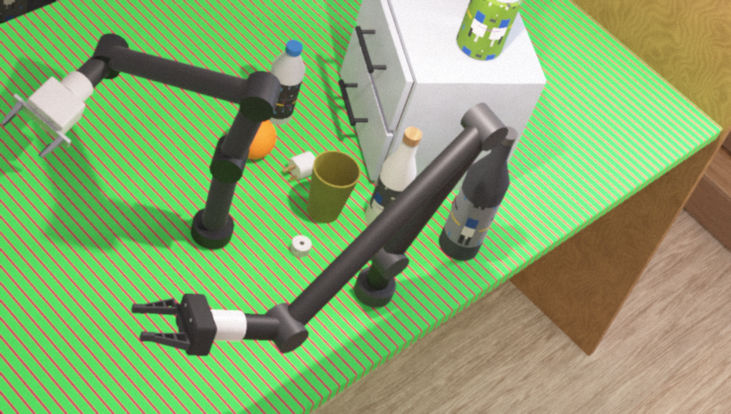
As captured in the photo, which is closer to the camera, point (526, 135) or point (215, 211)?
point (215, 211)

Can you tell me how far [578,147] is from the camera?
2.929 meters

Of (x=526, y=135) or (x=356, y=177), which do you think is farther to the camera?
(x=526, y=135)

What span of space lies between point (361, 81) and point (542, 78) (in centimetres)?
35.6

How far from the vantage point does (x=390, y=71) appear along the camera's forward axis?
2606 mm

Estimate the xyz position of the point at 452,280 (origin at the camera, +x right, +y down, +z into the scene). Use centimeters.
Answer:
(15.3, 13.0, 263.4)

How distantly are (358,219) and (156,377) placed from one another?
0.510 m

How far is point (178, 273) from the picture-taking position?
8.210 feet

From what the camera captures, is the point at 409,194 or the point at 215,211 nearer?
the point at 409,194

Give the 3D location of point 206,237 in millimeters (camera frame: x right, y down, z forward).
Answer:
(-270, 52, 2525)

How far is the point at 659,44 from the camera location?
10.153 feet

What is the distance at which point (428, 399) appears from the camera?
3.477 metres

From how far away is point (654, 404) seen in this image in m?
3.625

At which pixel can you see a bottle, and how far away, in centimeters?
[395,174], 256.0 centimeters

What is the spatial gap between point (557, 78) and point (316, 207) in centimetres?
69.2

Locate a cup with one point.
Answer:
[331, 185]

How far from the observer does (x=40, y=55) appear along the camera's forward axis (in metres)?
2.748

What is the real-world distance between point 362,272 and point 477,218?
22.1 centimetres

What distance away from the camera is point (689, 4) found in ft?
9.826
